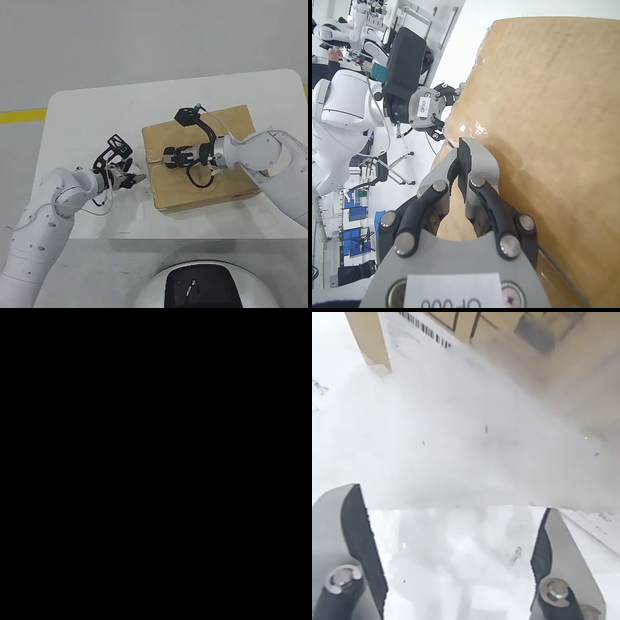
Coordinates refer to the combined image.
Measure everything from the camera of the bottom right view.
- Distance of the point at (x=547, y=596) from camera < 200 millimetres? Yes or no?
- yes
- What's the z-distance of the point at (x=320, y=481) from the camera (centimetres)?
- 19.4 centimetres
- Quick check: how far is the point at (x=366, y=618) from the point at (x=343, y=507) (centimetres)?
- 3.5 centimetres
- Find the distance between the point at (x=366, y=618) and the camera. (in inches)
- 3.0 inches
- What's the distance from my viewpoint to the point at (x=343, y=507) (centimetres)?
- 9.5 centimetres
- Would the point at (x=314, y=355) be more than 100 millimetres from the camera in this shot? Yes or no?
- yes
